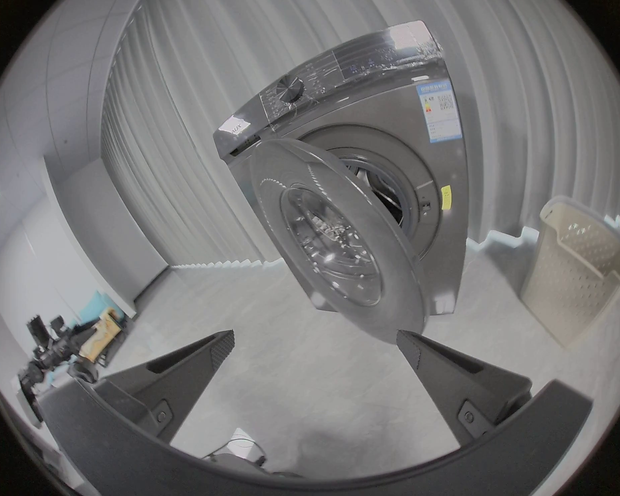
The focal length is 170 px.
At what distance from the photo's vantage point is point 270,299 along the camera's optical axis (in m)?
1.065

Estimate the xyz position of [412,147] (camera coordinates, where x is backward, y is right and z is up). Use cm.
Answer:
(-27.7, 19.8, 19.4)

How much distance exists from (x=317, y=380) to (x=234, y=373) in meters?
0.441

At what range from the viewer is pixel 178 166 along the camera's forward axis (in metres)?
1.142

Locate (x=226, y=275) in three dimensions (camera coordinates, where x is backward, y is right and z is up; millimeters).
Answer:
(-1639, -834, -273)

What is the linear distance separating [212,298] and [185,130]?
1334 mm

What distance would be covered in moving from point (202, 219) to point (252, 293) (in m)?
0.870

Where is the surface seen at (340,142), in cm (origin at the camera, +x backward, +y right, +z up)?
(-33.0, 6.5, 22.3)

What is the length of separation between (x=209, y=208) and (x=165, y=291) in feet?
5.942

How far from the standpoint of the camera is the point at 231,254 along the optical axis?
5.306 ft

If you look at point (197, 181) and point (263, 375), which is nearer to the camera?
point (263, 375)

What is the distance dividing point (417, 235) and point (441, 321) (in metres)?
0.401

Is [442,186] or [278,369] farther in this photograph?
[278,369]

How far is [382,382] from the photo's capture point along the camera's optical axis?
46.0 cm

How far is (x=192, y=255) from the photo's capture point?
80.86 inches

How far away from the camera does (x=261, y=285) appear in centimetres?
123.9

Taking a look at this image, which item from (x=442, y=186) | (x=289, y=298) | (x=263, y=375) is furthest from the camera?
(x=289, y=298)

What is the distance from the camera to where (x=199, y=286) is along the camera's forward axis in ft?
5.547

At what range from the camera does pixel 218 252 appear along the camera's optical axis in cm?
170.0

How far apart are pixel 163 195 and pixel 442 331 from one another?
243.9cm

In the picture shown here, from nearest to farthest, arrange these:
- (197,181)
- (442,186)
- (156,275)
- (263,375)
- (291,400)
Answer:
(442,186) < (291,400) < (263,375) < (197,181) < (156,275)

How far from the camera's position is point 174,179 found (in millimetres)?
1264

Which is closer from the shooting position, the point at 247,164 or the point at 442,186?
the point at 442,186
